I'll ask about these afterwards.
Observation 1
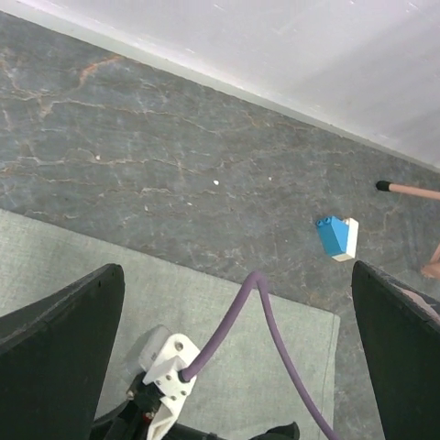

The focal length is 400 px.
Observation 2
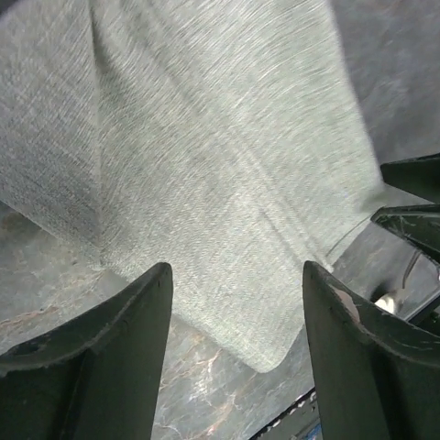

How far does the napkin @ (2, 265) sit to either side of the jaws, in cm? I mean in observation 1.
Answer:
Should be 22.2cm to the left.
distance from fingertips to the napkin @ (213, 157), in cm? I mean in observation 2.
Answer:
It measures 6.1cm.
